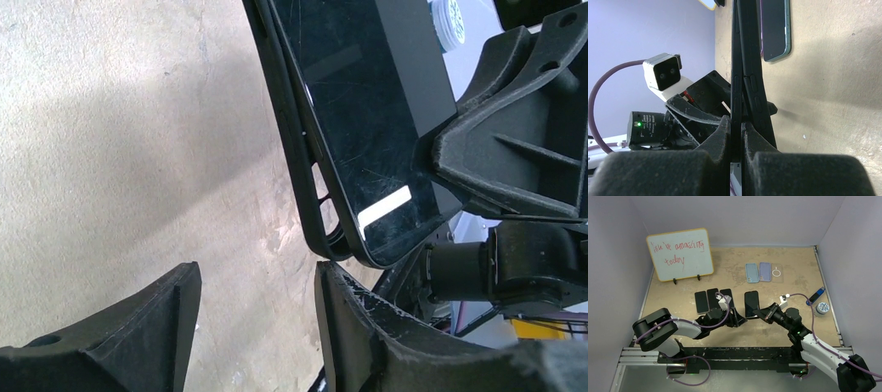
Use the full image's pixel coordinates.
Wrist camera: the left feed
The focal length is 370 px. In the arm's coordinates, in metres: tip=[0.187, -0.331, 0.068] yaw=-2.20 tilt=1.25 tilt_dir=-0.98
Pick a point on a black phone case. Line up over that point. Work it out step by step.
Black phone case: at (310, 191)
Where the gripper would land: (176, 278)
Gap right in the picture ≈ -0.013 m (measured parallel to the ground, though from here the point appears right of the landing spot)
Gap up in the picture ≈ 0.021 m
Picture right, in the arm's axes = (cos(yaw), sin(yaw)) = (cos(-2.20), sin(-2.20)) = (-0.589, -0.808)
Picture up, in the arm's axes = (-sin(yaw), cos(yaw)) = (0.808, -0.589)
Move = gap right × picture right + gap up × picture up = -0.013 × (-0.589, -0.808) + 0.021 × (0.808, -0.589) = (0.025, -0.002) m
Target = tip + move = (0.187, -0.331) + (0.025, -0.002) = (0.212, -0.333) m
Length of the move = √(0.025² + (-0.002)²) = 0.025 m
Lined up to begin with (within 0.02 m)? 0.025 ≥ 0.02, so no
